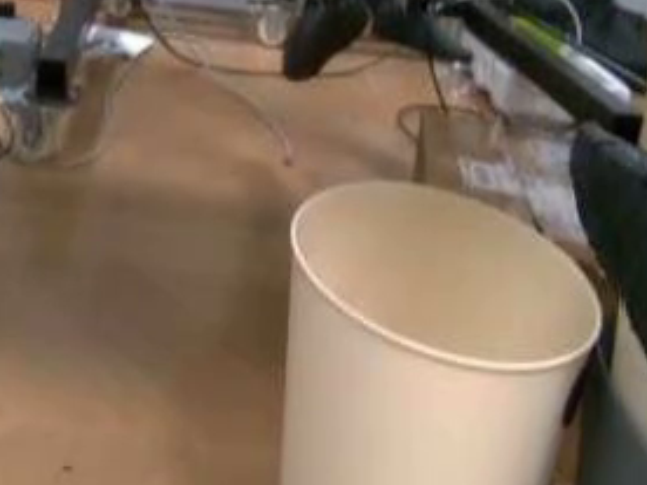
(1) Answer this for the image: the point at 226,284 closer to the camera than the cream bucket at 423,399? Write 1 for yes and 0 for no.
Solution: 0
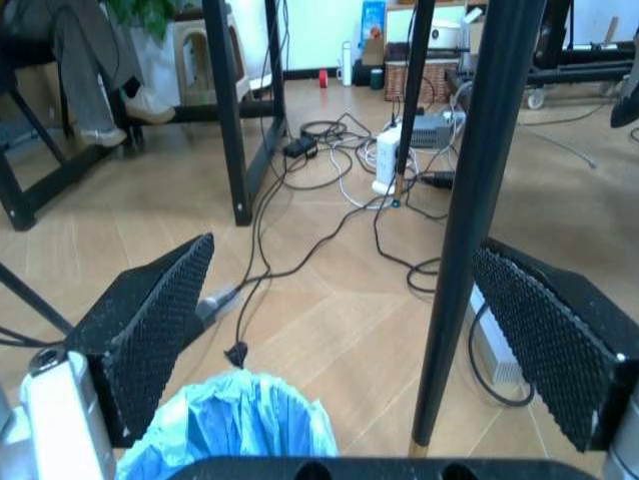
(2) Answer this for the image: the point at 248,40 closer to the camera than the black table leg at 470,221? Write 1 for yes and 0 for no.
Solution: 0
